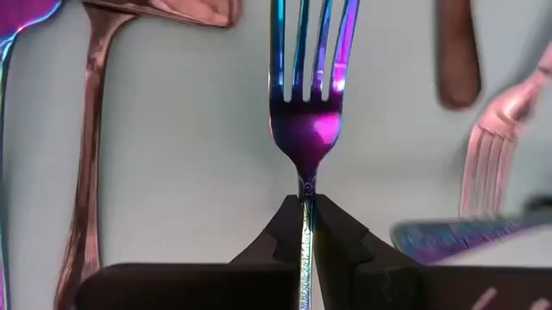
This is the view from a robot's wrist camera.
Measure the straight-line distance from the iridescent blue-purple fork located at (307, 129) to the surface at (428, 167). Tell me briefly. They're about 0.070 meters apart.
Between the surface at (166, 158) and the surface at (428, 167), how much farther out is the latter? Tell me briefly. Looks like 0.021 meters.
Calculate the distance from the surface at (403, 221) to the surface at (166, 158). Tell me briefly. They're about 0.115 meters apart.
